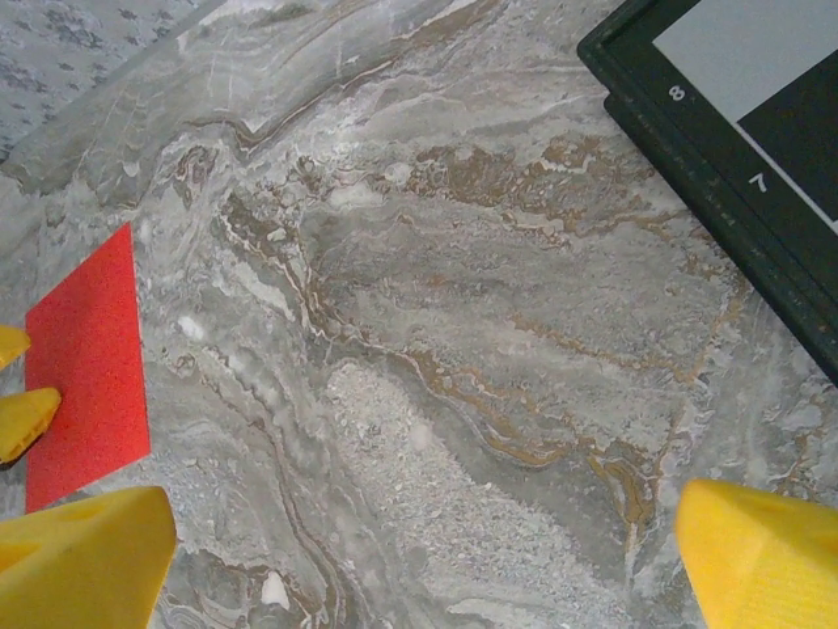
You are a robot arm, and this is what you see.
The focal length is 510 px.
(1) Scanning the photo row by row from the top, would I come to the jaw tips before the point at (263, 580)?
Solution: yes
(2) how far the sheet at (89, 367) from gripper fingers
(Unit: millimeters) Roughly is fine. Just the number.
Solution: 431
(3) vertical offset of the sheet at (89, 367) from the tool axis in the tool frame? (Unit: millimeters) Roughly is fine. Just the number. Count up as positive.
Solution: -148
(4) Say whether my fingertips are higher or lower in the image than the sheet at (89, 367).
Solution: lower
